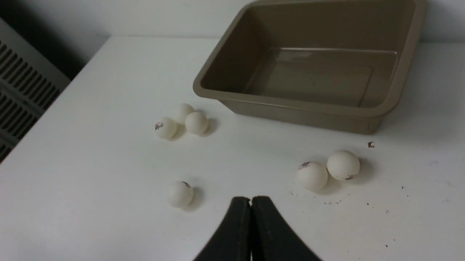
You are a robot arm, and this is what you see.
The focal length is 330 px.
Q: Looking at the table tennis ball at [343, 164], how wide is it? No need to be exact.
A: 40 mm
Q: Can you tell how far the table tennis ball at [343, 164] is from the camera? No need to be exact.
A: 416 mm
